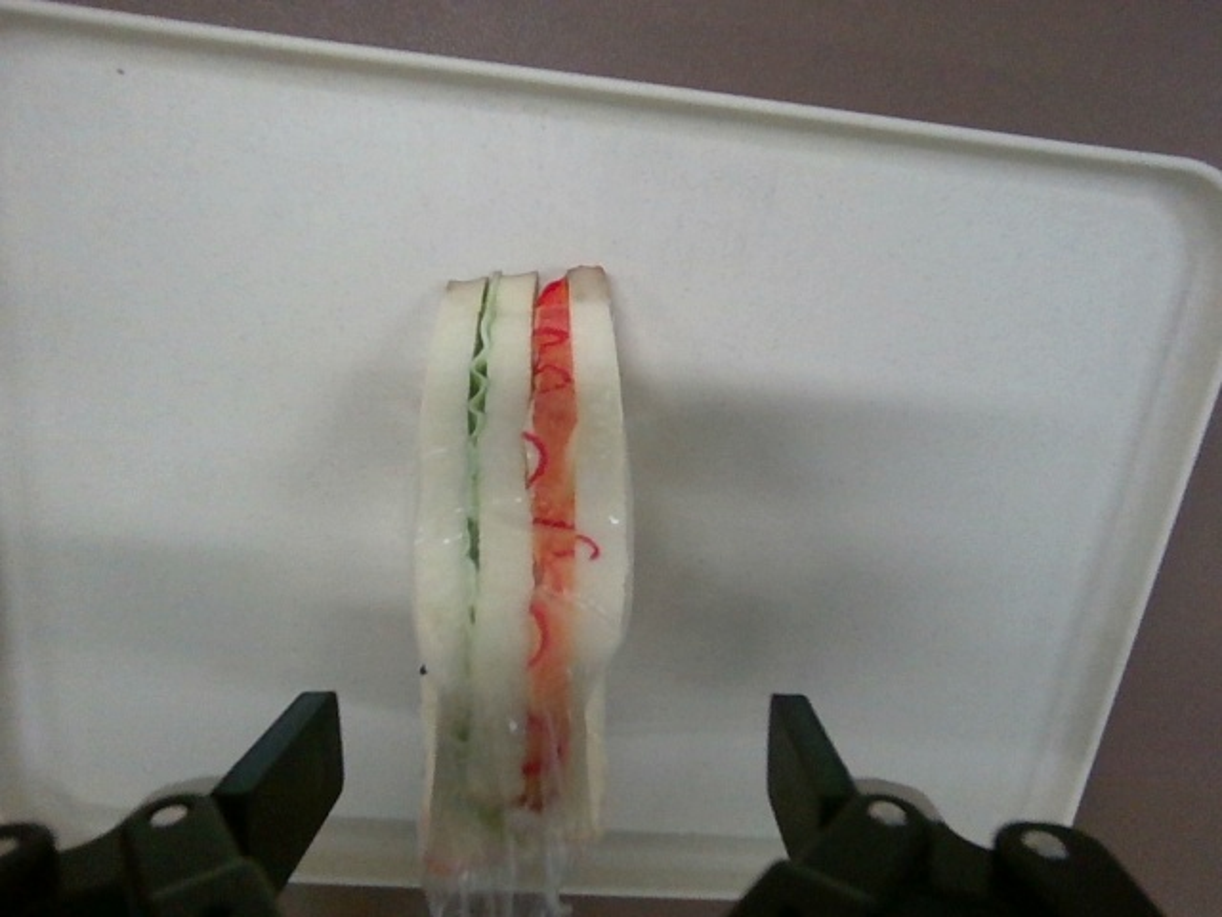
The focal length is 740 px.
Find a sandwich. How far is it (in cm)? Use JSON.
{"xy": [518, 572], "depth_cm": 15.7}
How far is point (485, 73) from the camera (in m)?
0.201
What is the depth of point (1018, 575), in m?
0.253
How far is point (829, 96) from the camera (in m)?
0.207
